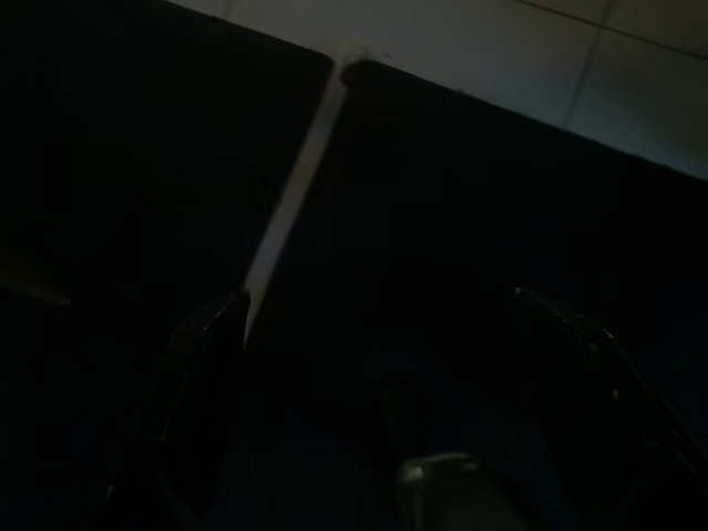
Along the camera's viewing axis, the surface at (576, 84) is 27.2 inches out.
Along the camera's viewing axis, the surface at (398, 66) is 27.7 inches out.
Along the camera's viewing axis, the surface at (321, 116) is 27.6 inches out.
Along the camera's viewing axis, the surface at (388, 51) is 27.9 inches out.
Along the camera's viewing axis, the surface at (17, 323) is 27.2 inches out.
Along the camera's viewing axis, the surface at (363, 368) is 25.6 inches out.
